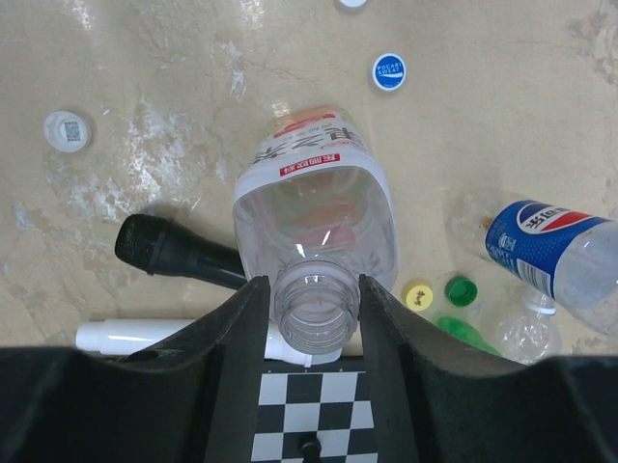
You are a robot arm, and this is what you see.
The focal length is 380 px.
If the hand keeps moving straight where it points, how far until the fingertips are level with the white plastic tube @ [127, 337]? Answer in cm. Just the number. 6.1
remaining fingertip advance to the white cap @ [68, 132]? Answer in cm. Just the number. 17.4
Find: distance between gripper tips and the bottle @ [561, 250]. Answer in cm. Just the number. 18.1
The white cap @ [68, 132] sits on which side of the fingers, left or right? left
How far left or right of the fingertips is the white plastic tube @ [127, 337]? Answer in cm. 16.3 left
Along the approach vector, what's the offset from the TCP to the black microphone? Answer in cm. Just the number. 9.9
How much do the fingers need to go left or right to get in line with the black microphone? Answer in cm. 12.2 left
